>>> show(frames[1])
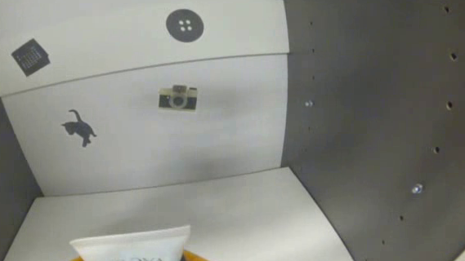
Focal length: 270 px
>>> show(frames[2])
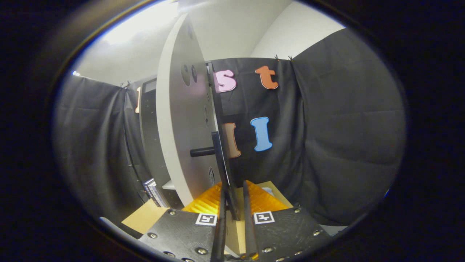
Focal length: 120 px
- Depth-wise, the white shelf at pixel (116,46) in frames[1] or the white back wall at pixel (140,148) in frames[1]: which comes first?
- the white shelf
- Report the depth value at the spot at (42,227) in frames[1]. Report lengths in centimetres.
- 21.6cm
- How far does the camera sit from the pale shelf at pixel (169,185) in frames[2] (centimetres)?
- 46.1cm
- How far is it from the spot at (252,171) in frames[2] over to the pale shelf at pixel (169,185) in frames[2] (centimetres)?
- 60.4cm
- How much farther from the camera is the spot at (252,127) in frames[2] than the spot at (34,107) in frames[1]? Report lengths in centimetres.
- 62.6cm
